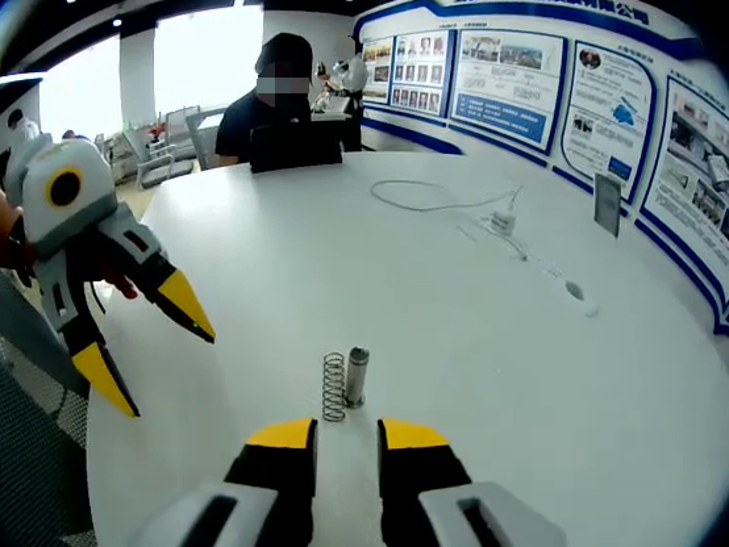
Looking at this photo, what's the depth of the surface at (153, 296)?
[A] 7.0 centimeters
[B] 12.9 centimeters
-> [B]
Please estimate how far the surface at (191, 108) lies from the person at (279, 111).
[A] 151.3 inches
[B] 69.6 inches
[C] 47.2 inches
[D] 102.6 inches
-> [D]
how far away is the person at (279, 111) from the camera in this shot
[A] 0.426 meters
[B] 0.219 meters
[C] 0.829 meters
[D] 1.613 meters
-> [C]
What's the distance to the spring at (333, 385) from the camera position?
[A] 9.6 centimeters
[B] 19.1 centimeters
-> [B]
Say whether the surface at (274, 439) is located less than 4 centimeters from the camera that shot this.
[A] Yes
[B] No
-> [B]
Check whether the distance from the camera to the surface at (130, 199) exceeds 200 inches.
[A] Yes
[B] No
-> [B]
